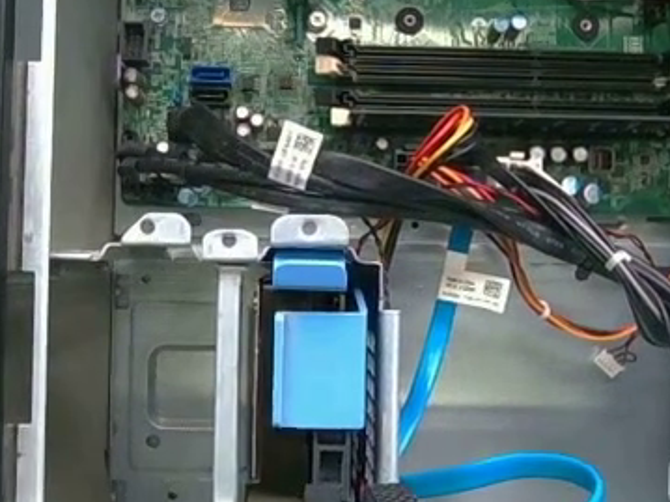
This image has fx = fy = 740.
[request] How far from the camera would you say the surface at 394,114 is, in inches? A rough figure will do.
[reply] 11 inches.
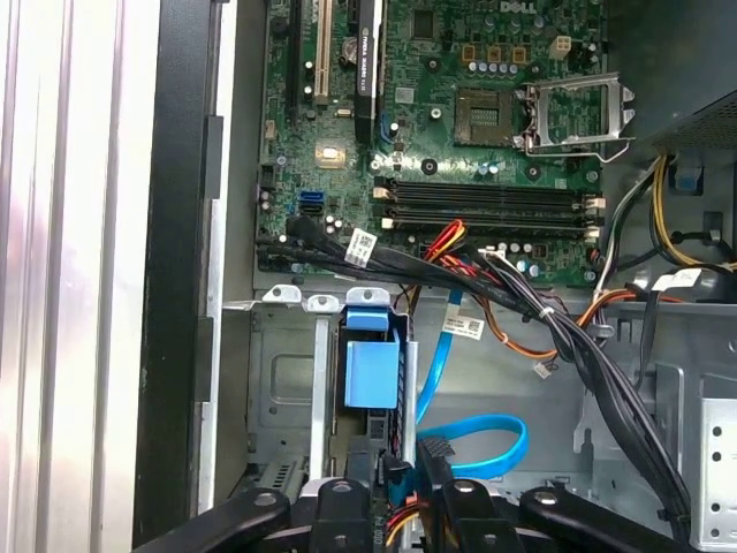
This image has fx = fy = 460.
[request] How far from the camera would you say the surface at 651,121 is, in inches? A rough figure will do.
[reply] 11 inches.
